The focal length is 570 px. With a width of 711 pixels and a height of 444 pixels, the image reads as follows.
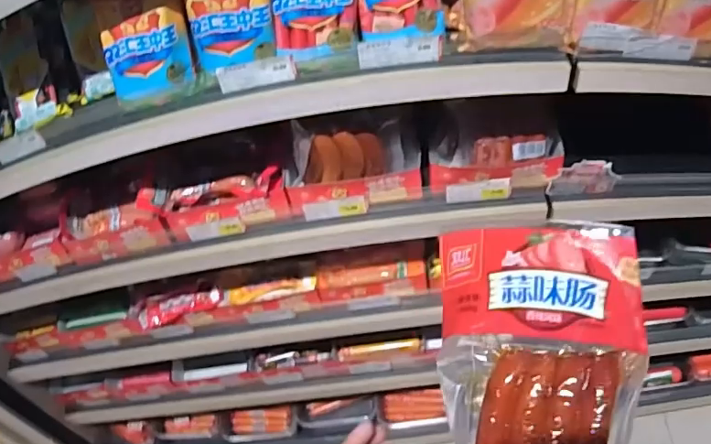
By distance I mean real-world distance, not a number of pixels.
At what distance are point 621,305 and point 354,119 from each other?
0.440m

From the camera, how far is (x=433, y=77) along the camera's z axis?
0.622 metres

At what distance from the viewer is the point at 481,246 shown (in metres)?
0.397

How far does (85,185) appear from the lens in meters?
0.843

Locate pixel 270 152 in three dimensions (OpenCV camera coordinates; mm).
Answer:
(-126, -103, 819)

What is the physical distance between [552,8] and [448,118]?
25.7 cm

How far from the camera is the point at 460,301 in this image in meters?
0.408

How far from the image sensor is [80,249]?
0.807 m

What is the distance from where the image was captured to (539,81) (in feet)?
2.019

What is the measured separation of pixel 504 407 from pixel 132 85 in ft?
1.866

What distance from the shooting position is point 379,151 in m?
0.759

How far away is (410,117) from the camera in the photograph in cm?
74.7

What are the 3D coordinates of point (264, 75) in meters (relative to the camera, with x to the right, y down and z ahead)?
(-0.112, -0.172, 0.644)

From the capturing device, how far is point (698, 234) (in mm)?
895

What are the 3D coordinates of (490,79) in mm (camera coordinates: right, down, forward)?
(144, -165, 621)
